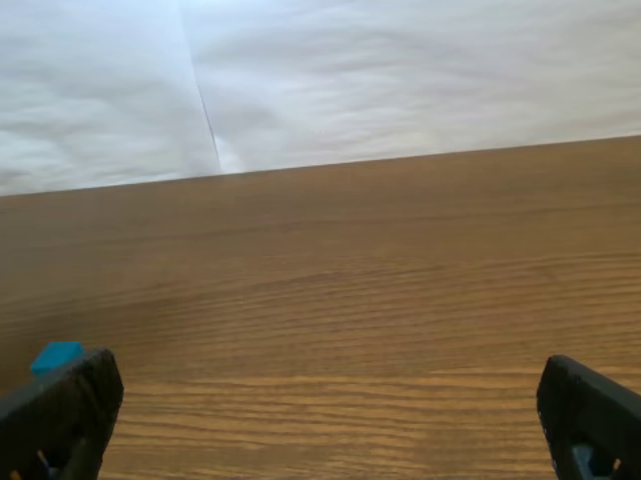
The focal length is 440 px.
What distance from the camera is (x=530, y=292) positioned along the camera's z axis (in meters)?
0.359

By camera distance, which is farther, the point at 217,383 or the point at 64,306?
the point at 64,306

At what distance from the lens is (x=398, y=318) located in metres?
0.357

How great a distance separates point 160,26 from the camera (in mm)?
556

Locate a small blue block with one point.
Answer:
(56,356)

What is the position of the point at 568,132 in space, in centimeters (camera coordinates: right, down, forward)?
(33.4, -14.5, 58.3)

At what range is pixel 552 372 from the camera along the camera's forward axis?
0.301ft

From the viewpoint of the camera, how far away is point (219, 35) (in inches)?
21.90

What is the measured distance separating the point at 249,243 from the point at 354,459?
0.280 m

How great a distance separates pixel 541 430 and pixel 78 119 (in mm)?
681

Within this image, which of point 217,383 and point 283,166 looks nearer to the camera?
point 217,383

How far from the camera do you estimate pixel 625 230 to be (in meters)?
0.412

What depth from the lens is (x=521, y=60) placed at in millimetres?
539

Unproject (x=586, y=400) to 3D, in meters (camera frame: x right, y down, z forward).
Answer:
(0.049, 0.030, 0.080)

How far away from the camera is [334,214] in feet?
1.693

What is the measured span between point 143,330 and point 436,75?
0.454 metres

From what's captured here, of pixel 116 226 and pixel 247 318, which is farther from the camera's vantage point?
pixel 116 226

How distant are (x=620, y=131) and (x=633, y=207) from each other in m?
0.192
